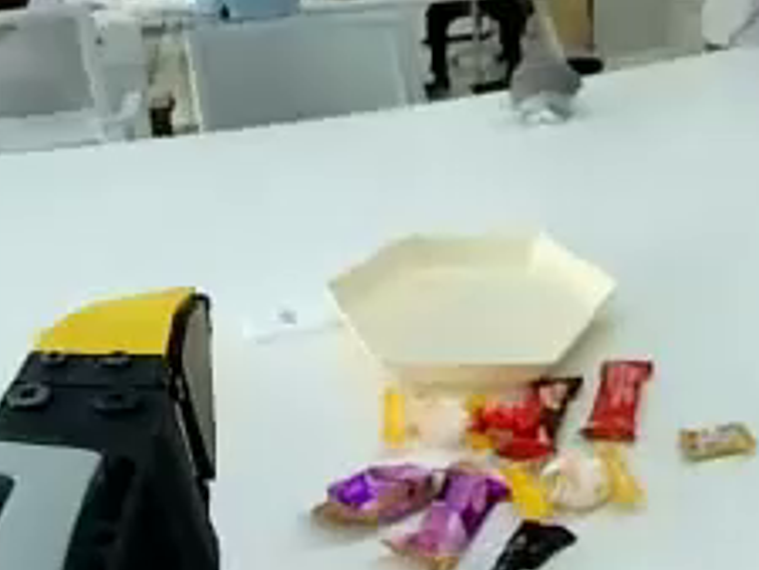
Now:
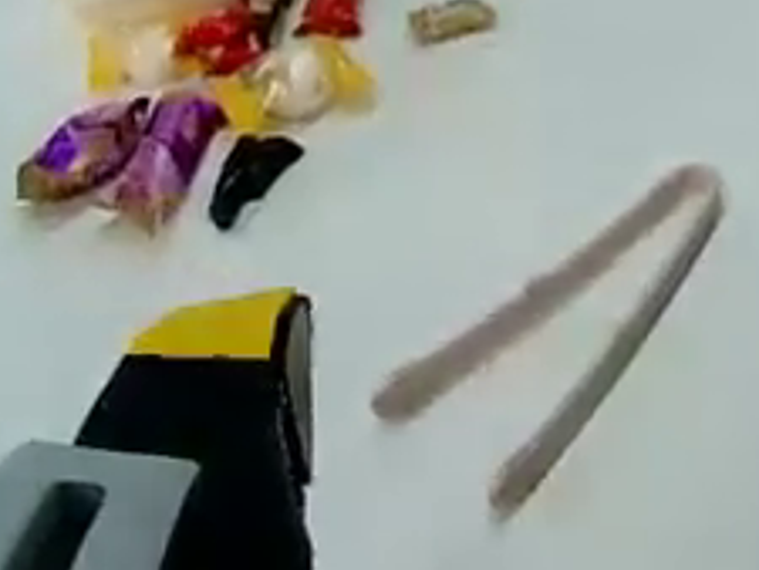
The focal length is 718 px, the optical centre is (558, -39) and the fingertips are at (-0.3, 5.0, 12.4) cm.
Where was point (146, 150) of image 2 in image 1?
[439, 513]
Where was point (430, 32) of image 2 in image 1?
[698, 451]
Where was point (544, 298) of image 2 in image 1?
out of view
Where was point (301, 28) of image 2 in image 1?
[586, 430]
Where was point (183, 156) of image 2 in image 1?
[470, 521]
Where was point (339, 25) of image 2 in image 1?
[619, 432]
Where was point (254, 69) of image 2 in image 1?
[544, 464]
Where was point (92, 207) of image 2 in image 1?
[379, 540]
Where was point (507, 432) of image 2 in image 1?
out of view
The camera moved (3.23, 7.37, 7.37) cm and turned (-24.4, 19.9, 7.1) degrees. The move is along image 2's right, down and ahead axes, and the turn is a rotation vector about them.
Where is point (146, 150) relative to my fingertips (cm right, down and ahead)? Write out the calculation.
Same point in image 1: (439, 513)
Lens distortion: too large to triangulate
Estimated depth ≈ 25.4 cm
Right of the camera ≈ -17.0 cm
Down from the camera ≈ 7.8 cm
From the fingertips = (right, down, depth) − fingertips = (-17.0, 7.8, 25.4) − (-0.3, 5.0, 12.4) = (-16.7, 2.8, 13.0) cm
Between the fingers? no
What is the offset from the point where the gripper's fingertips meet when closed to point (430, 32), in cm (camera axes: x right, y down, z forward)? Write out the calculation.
Same point in image 1: (698, 451)
Lens distortion: too large to triangulate
Estimated depth ≈ 34.9 cm
Right of the camera ≈ -6.4 cm
Down from the camera ≈ 3.5 cm
From the fingertips = (right, down, depth) − fingertips = (-6.4, 3.5, 34.9) − (-0.3, 5.0, 12.4) = (-6.1, -1.5, 22.5) cm
Between the fingers? no
